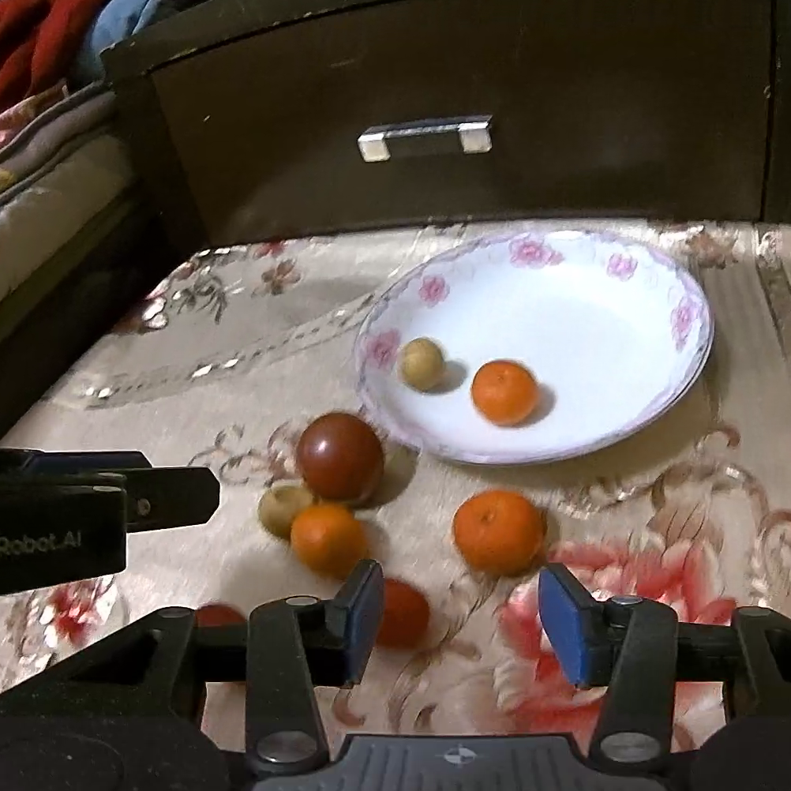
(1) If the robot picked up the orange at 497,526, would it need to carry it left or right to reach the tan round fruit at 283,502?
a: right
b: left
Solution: b
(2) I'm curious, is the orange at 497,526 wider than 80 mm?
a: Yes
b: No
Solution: b
